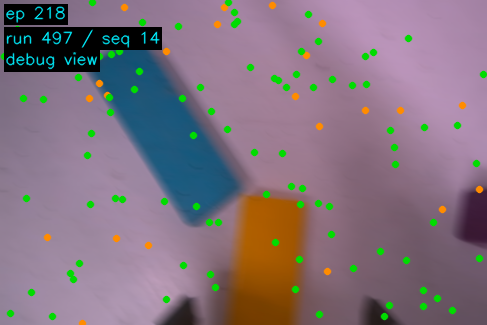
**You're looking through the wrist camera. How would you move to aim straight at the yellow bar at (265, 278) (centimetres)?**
To aim the arm at the yellow bar at (265, 278), jog it 0.5 centimetres to the left and 0.7 centimetres up.

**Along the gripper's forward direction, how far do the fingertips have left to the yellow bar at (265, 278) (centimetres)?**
To be level with the yellow bar at (265, 278), the gripper must still advance 1.0 centimetres.

